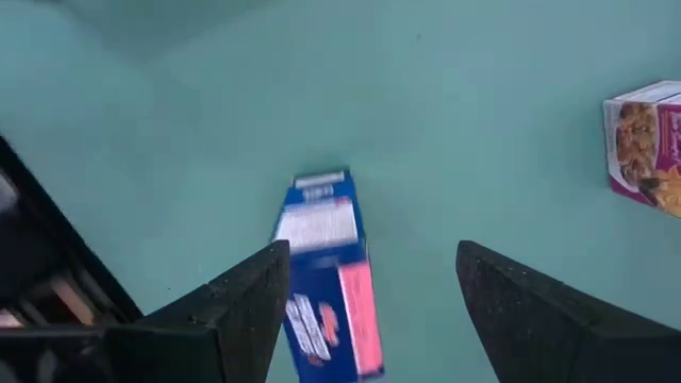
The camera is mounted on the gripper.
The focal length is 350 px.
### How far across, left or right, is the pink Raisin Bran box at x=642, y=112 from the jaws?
Should be 17.3 cm to the right.

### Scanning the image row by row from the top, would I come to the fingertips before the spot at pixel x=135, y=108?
No.

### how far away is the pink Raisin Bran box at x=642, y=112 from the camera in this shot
The camera is 21.0 cm from the pink Raisin Bran box at x=642, y=112.

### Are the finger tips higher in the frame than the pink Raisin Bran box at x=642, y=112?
No.

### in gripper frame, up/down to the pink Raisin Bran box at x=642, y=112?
Approximately 3.1 cm up.

